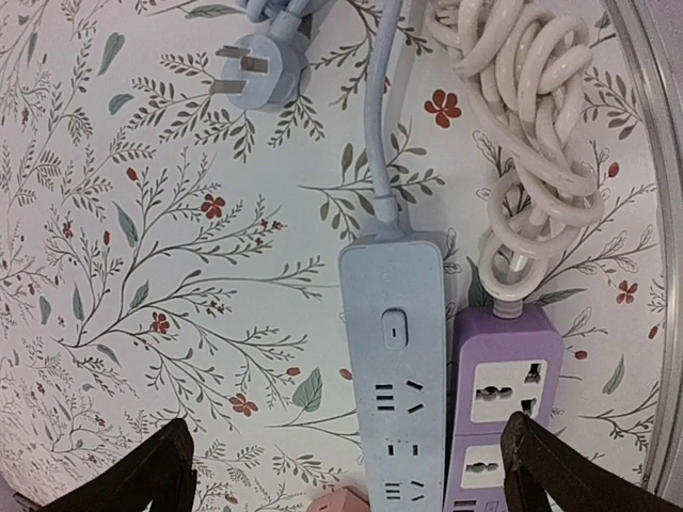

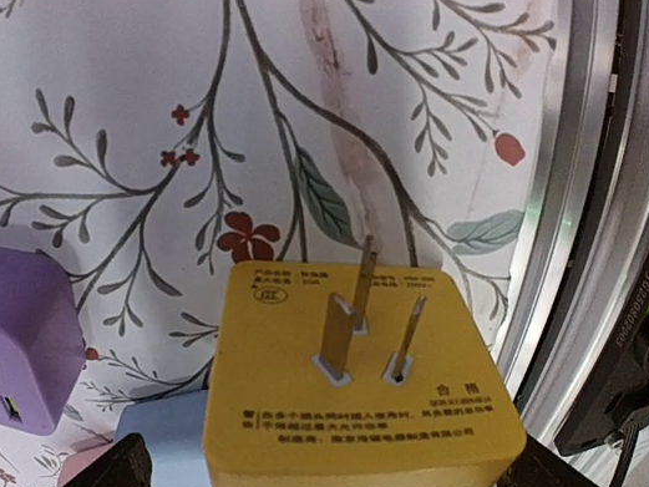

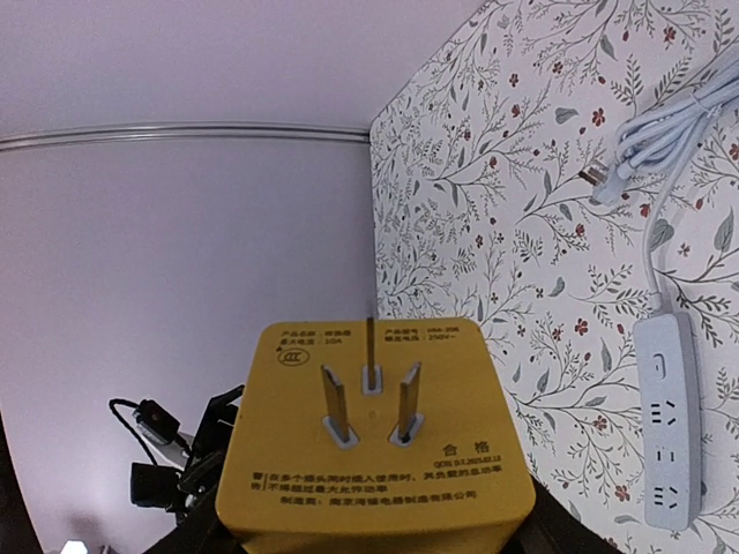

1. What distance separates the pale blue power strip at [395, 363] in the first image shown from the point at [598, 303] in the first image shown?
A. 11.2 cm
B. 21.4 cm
A. 11.2 cm
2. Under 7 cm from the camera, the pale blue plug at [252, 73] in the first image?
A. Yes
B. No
B. No
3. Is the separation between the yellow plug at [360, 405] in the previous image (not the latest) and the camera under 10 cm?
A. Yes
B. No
A. Yes
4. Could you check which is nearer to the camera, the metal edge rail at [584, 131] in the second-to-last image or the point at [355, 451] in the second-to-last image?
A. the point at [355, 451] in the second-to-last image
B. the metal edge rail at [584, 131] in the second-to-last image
A. the point at [355, 451] in the second-to-last image
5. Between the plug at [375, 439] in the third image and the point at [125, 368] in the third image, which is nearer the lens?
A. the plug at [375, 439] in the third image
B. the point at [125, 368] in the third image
A. the plug at [375, 439] in the third image
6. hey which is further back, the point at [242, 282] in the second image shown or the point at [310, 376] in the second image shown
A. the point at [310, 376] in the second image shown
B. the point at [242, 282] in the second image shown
B. the point at [242, 282] in the second image shown
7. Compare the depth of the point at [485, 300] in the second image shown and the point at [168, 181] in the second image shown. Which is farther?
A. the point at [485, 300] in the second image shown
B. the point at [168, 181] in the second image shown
A. the point at [485, 300] in the second image shown
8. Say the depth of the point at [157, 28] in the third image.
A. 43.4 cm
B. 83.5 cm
A. 43.4 cm
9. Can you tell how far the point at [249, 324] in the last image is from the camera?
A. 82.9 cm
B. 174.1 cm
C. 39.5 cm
A. 82.9 cm
